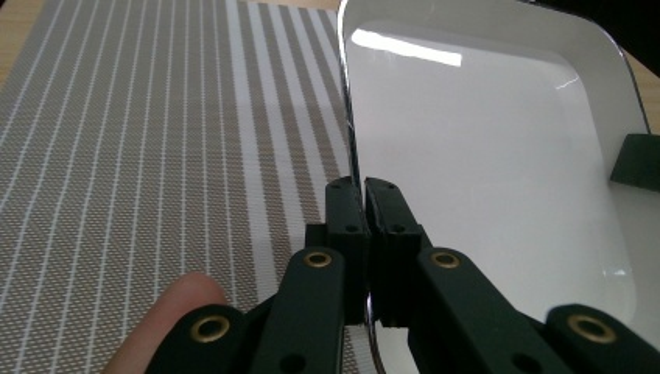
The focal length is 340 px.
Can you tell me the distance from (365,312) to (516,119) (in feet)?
0.468

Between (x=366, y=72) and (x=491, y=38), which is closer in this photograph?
(x=366, y=72)

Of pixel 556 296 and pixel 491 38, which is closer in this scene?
pixel 556 296

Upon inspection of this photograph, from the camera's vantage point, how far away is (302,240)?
207 millimetres

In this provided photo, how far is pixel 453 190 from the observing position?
0.149m

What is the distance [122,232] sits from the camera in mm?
182

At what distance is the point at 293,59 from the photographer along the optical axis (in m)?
0.318

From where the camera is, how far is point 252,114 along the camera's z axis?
261mm

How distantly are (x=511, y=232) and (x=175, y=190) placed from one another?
7.23 inches

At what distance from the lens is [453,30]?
0.588ft

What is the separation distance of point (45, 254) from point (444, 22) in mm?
234

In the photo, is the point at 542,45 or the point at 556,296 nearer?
the point at 556,296

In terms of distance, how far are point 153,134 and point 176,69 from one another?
75 millimetres

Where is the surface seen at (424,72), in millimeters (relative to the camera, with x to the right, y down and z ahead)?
(47, -58, 170)

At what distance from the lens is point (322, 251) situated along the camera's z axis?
0.074 meters

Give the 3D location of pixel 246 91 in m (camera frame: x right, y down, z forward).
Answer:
(-0.068, -0.078, 0.276)

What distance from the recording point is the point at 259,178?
22.6 cm
